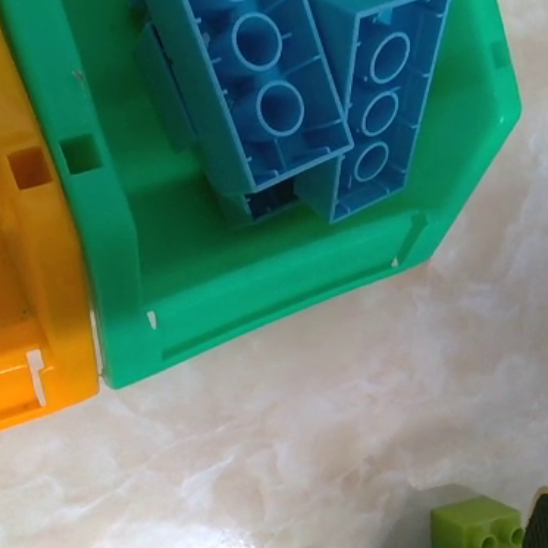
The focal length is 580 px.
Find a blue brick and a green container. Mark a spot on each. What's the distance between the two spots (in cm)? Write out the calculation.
Blue brick: pixel (226, 3), depth ≈ 13.0 cm
Green container: pixel (184, 281), depth ≈ 15.9 cm
Offset across the image ≈ 6.3 cm
Depth offset = 15.9 − 13.0 = 2.9 cm
Distance = √(offset across the image² + depth offset²) = √(6.3² + 2.9²) = 6.9 cm
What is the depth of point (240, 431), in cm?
21.3
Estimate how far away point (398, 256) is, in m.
0.195
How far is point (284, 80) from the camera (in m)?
0.146
